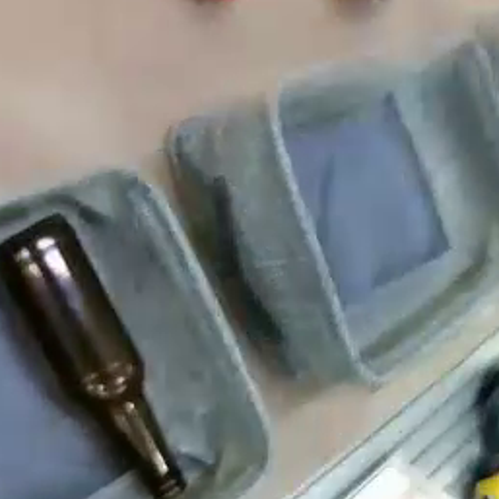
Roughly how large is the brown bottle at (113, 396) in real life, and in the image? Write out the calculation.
True size ≈ 19.0 cm
Opposite edges: (25, 230), (167, 498)
Apparent size = √((167 − 25)² + (498 − 230)²) = 303 px
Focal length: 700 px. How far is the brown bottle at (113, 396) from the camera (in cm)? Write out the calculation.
Distance = focal length × true size ÷ apparent size = 700 × 19.0 ÷ 303 = 43.9 cm
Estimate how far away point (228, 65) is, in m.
0.55
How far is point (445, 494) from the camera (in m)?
0.81
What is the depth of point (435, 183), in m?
0.65
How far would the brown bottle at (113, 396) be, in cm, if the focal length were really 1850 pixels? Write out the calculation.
Distance = focal length × true size ÷ apparent size = 1850 × 19.0 ÷ 303 = 116.0 cm
